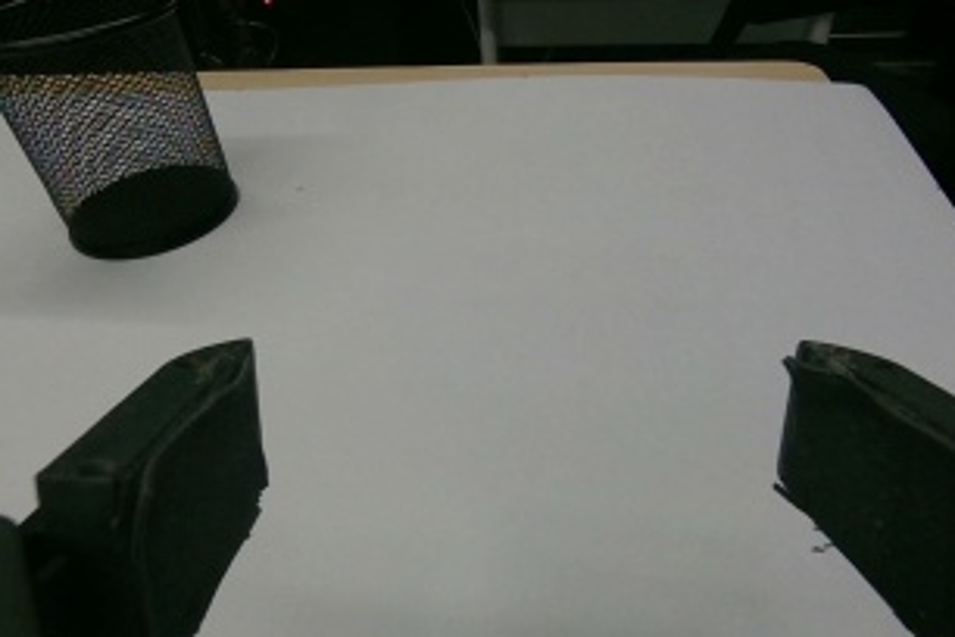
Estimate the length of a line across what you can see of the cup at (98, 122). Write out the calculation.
Actual size: about 7.7 cm
Endpoints: (23, 146), (202, 91)
Size in pixels = sqrt((202 - 23)^2 + (146 - 91)^2) = 187 px
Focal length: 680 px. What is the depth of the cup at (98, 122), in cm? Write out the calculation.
Distance from the camera = focal length * actual size / size in pixels = 680 * 7.7 / 187 = 28.0 cm
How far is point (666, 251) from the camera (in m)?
0.280
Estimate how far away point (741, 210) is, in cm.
29.8
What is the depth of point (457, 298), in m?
0.268
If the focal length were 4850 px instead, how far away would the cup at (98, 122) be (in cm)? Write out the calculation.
Distance from the camera = focal length * actual size / size in pixels = 4850 * 7.7 / 187 = 199.7 cm
